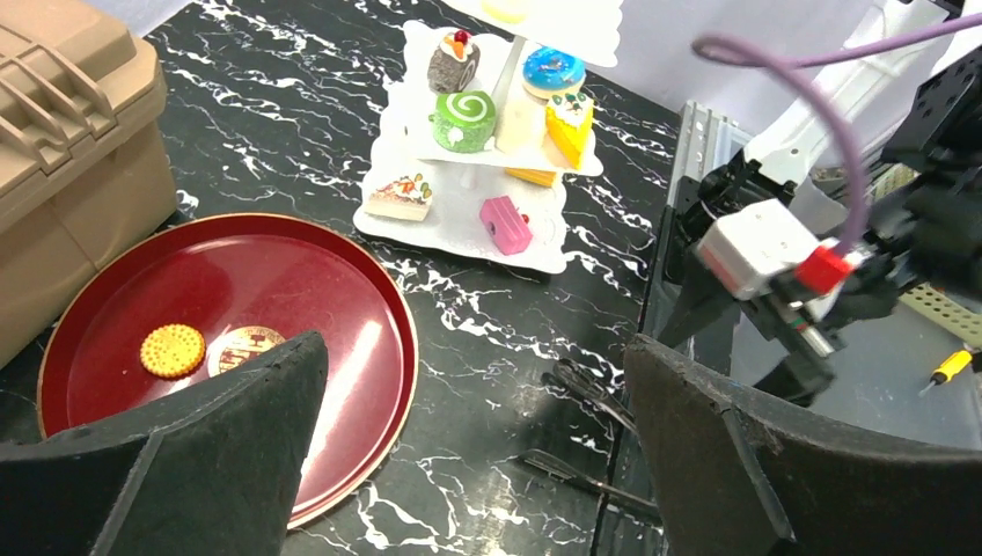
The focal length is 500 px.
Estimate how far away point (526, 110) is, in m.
0.490
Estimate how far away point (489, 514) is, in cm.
45.1
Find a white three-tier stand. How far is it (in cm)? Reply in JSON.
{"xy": [574, 26], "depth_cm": 40.0}
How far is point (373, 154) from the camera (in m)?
0.590
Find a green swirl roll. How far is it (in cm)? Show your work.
Position in the image: (464, 116)
Edges: (431, 121), (496, 121)
Size in pixels = 496 - 431 = 65 px
Actual size ~ 6.0 cm
Depth = focal length * actual size / size in pixels = 500 * 6.0 / 65 = 46.2 cm
